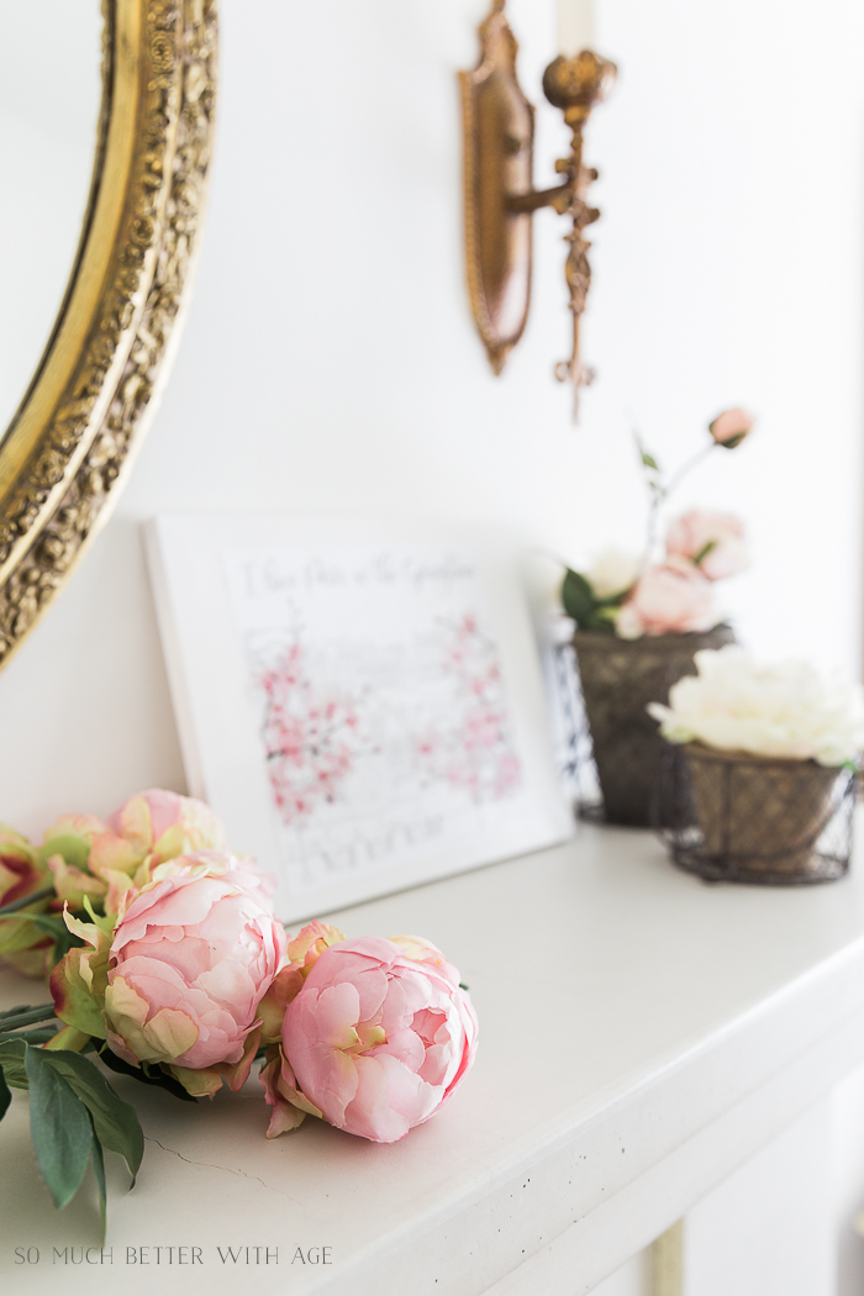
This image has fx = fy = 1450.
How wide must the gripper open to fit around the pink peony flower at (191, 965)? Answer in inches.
About 3.2 inches.

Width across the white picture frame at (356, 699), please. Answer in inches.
About 11.1 inches.

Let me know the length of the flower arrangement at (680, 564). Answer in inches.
About 6.6 inches.

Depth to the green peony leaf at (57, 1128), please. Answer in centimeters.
About 50.5 centimeters.

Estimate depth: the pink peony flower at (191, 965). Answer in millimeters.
About 543 millimeters.

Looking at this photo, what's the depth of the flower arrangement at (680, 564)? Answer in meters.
About 0.936 meters.

